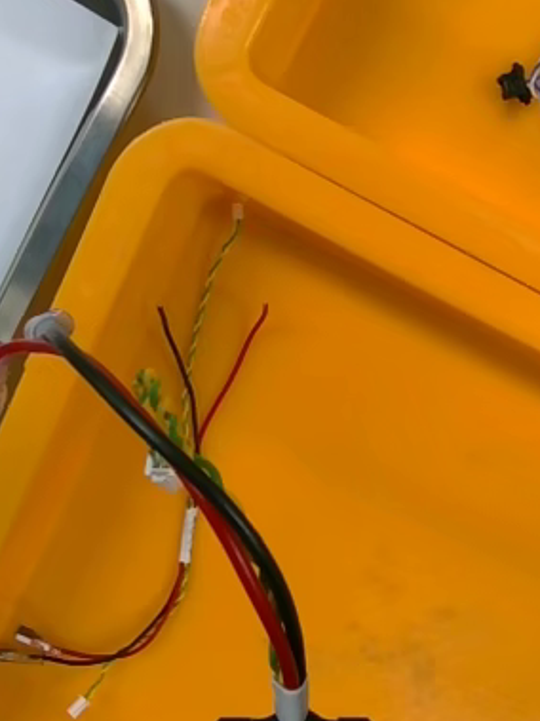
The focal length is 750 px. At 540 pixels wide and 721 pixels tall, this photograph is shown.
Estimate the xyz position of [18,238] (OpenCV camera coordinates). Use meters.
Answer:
(-0.098, -0.047, 0.295)

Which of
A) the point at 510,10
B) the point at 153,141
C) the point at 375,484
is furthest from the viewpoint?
the point at 375,484

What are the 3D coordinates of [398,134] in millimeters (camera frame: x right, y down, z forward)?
(48, -84, 279)

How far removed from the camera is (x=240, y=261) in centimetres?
29.0

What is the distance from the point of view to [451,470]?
0.300 meters

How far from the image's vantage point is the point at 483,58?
0.892 ft

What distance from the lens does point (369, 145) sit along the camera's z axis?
0.219 meters

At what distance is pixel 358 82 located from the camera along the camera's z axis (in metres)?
0.277

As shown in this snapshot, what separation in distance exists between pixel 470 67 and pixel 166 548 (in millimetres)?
223

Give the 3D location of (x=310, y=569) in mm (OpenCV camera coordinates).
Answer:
(17, 87, 311)

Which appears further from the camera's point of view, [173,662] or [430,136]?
[173,662]

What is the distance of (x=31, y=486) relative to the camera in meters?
0.246

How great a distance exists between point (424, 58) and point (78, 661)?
0.924ft

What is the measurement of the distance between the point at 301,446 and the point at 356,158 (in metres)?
0.125

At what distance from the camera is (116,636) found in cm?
32.2

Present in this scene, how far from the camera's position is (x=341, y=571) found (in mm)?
310

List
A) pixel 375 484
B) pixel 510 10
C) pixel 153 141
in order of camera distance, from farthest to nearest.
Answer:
1. pixel 375 484
2. pixel 510 10
3. pixel 153 141

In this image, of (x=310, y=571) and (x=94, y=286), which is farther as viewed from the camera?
(x=310, y=571)

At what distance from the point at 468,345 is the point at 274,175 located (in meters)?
0.113

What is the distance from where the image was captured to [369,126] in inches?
11.00

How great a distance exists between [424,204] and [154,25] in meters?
0.110

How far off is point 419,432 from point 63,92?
0.189m
